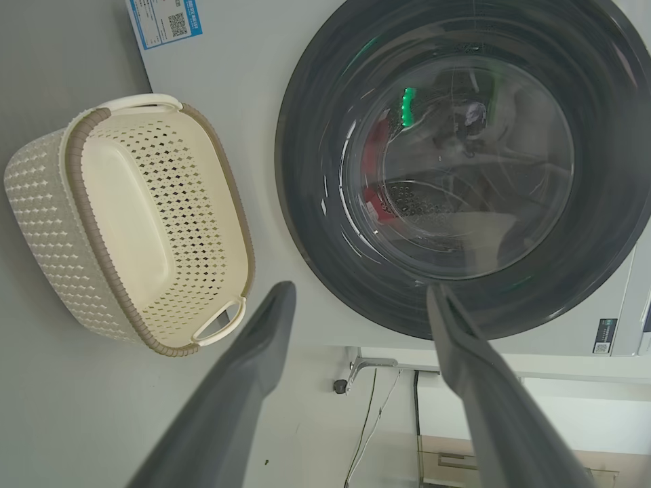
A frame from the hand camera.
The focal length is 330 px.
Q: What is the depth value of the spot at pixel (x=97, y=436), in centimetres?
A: It's about 45.4 centimetres away.
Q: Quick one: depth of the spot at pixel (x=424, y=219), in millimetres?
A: The spot at pixel (x=424, y=219) sits about 511 millimetres away.
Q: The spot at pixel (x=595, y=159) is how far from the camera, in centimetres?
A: That's 37.3 centimetres.
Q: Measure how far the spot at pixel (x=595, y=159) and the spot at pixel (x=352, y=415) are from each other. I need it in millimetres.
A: The distance is about 1473 millimetres.
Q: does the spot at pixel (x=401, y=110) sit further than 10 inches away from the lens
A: Yes.
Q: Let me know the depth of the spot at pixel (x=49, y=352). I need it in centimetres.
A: That's 40.4 centimetres.
